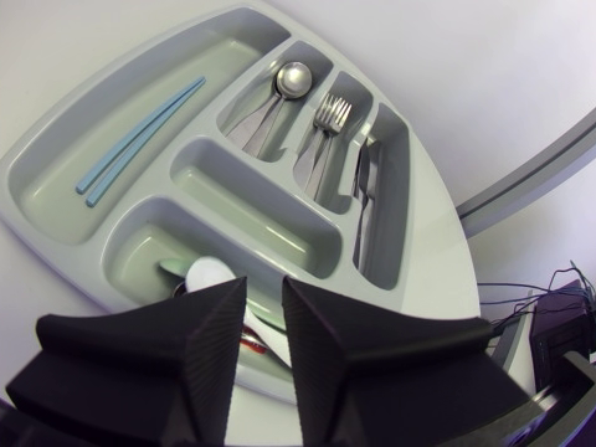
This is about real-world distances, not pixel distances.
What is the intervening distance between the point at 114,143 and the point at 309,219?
0.156 metres

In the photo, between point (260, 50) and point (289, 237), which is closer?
point (289, 237)

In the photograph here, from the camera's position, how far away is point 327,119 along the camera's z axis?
1.036 ft

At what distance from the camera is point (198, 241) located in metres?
0.162

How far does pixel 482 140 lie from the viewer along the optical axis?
0.576m

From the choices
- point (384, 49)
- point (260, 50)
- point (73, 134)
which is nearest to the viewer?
point (73, 134)

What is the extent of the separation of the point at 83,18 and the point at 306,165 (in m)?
0.334

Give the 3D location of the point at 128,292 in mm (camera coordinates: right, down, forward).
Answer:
(-97, 42, 140)

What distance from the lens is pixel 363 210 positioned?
0.951 feet

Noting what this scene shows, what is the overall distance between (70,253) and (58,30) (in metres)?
0.286

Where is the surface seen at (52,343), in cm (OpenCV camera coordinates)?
(-4.6, 2.5, 3.5)

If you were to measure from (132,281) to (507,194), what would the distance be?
55.7cm

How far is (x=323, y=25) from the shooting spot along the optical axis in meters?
0.502

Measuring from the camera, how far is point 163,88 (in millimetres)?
218

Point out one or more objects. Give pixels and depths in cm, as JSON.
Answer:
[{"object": "white spoon", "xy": [207, 273], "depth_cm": 15.6}]

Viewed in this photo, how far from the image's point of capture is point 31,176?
0.381 feet

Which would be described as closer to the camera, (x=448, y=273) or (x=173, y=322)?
(x=173, y=322)

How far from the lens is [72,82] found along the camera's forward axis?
0.166 m
